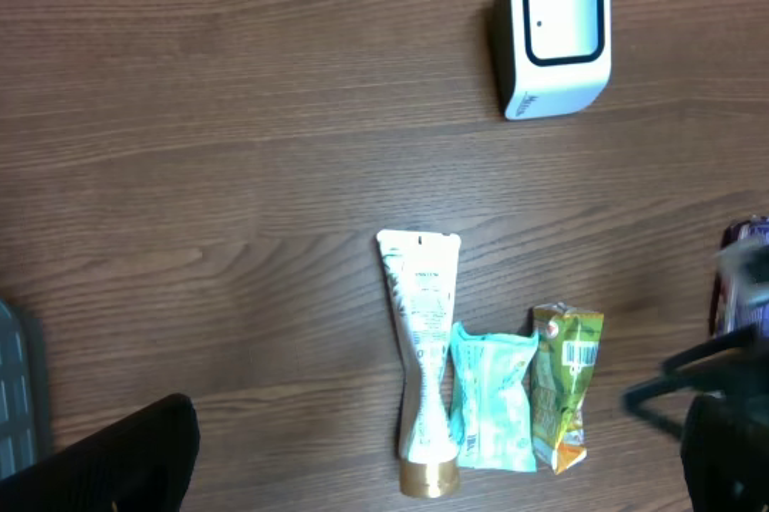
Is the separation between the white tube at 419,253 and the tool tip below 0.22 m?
no
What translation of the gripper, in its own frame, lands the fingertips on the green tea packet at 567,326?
0.109 m right, 0.142 m down, 0.241 m forward
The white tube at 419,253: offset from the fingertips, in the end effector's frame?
0.011 m left, 0.097 m down, 0.281 m forward
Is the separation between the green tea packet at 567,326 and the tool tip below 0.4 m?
yes
